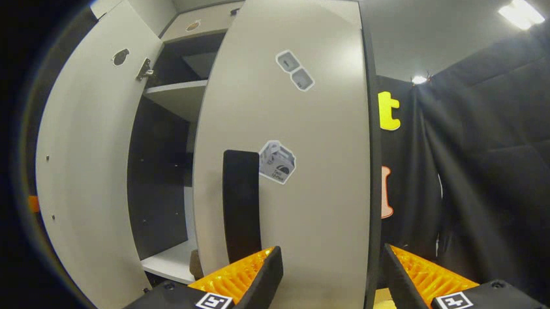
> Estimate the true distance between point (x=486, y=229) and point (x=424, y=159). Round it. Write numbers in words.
twenty-three inches
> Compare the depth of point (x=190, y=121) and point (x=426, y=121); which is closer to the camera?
point (x=190, y=121)
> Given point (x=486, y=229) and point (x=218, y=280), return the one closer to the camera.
point (x=218, y=280)
